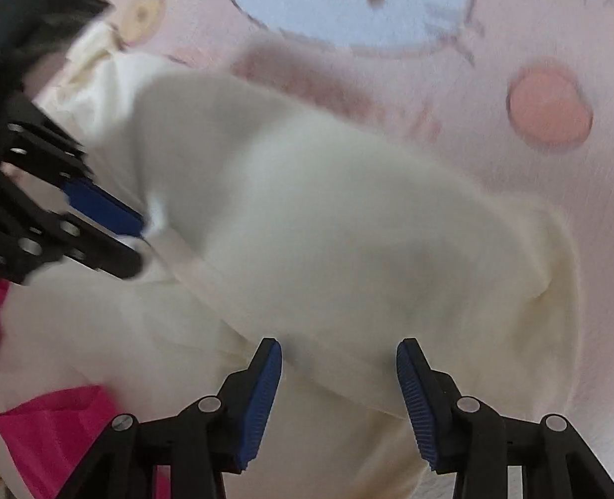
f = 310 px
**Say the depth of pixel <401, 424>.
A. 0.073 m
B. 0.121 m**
B

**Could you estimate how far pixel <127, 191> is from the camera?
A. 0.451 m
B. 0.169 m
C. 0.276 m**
B

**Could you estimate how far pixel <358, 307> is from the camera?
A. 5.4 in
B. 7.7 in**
A

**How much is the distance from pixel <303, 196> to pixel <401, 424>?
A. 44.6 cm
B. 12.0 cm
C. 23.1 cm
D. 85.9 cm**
B

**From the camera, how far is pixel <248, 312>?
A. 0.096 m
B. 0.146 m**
B

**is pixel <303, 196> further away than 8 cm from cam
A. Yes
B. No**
A

